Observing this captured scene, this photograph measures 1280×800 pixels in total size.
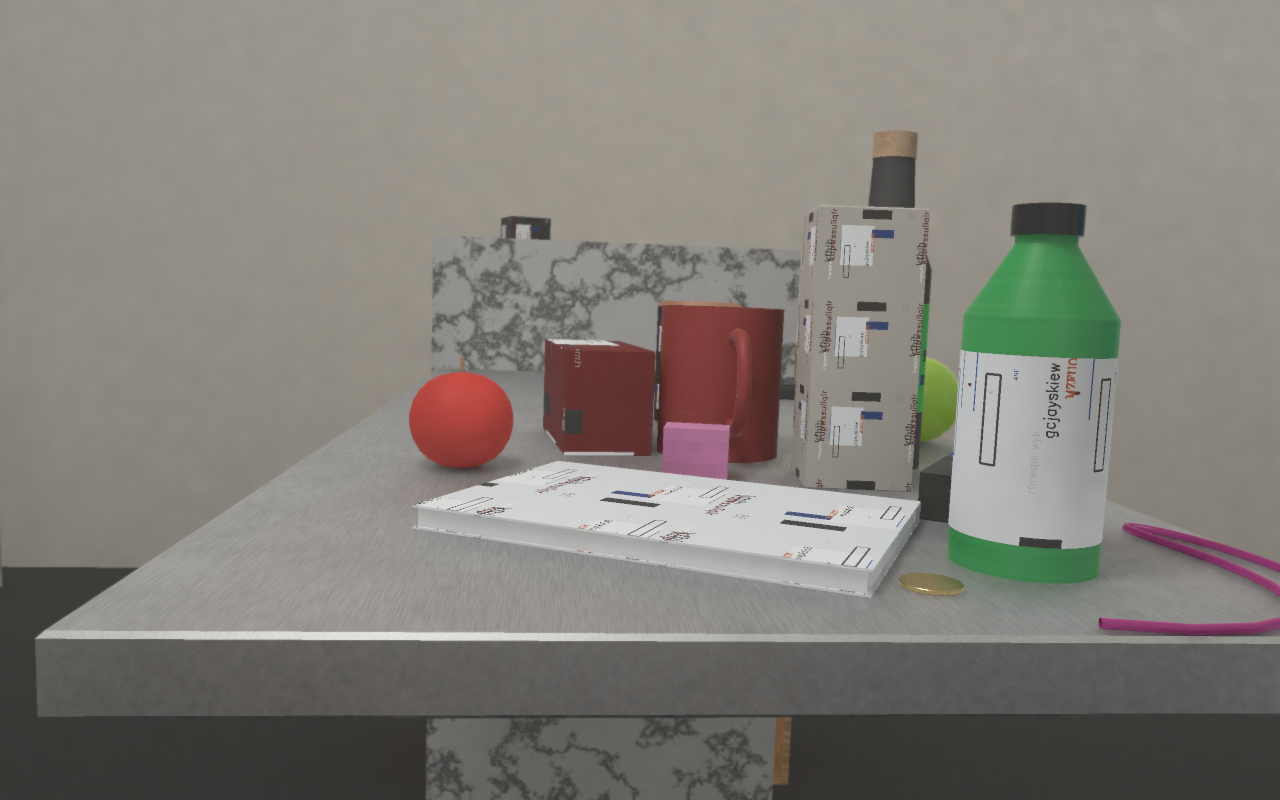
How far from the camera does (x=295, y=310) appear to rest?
10.117 ft

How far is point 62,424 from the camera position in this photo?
304.9 centimetres

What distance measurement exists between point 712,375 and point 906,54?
2878 mm

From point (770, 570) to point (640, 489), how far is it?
134mm

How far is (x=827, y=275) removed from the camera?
1.912 ft

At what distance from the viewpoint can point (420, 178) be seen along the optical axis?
307.8cm

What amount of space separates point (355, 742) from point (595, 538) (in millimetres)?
1772

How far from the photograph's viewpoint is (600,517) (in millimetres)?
450

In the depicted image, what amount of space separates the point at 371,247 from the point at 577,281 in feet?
6.213

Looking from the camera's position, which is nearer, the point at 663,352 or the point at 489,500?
the point at 489,500

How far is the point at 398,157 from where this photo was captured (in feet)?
10.053

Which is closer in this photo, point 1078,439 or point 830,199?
point 1078,439

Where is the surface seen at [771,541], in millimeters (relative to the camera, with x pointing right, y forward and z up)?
(56, 417, -61)

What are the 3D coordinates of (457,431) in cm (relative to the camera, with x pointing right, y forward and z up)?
(-11.1, 59.3, -1.9)

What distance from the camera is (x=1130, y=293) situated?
3.364 meters

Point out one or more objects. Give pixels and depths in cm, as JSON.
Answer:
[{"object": "bottle", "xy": [1035, 408], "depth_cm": 40.3}, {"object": "block", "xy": [696, 449], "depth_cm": 60.1}]

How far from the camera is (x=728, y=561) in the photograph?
40.4 centimetres

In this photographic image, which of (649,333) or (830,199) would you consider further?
(830,199)
